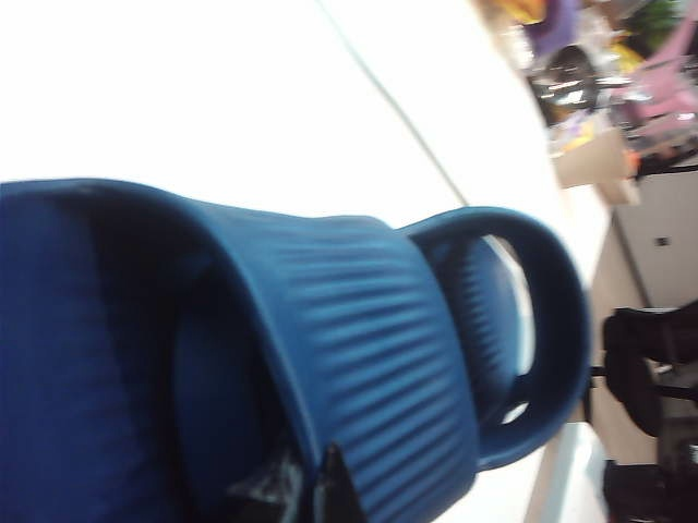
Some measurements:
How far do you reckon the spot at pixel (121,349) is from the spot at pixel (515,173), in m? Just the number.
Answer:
0.609
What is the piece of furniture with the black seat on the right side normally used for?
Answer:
It is normally used for sitting on.
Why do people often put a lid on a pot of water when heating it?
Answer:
A lid keeps the heat in, so the water boils faster.
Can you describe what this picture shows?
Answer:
A blue ribbed object with a rounded loop at one end is seen close up over a bright white surface, with a blurry, cluttered room behind it.
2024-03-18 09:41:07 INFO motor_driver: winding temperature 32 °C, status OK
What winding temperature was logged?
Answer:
32 °C
